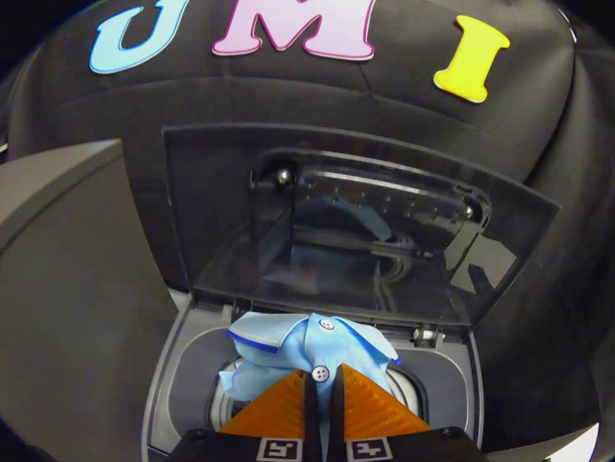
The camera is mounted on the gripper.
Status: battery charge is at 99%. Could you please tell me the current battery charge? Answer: It is 99%.
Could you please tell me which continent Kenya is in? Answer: Kenya is in Africa.
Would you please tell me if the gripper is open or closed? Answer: The gripper looks closed or nearly closed, with its fingers close together.
Give me the depth of the small grey top-loading washing machine at [183, 381]. In centimeters, please. Just the number. Answer: 22.3
Now find how far the small grey top-loading washing machine at [183, 381] is from pixel [417, 116]. In centimeters, please. Just the number. Answer: 69.3
What's the distance to pixel [417, 116] from the camera position, in centimeters? Just the number. Answer: 51.4
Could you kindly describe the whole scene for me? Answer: A grey machine stands with its dark, see-through lid raised, and a light blue piece of fabric with buttons is at its opening. Two orange gripper fingers with black-and-white markers reach in from the bottom of the view. Behind the machine is a dark covering with large colourful letters on it.
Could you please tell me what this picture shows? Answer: A gripper with orange fingers is at a light blue cloth item with buttons, in the opening of a grey machine with its dark see-through lid raised.
